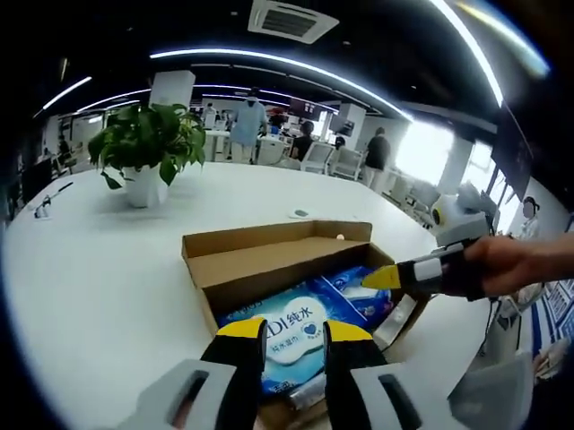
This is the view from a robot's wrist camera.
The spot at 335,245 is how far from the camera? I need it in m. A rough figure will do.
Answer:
It's about 0.32 meters away.
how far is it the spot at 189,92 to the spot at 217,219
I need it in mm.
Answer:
About 5532 millimeters.
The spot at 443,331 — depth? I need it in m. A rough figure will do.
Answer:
That's 0.27 meters.
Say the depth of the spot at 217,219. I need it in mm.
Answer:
That's 440 millimeters.
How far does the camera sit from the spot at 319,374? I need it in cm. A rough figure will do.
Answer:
Around 17 centimeters.
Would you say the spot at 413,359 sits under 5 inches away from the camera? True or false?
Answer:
False
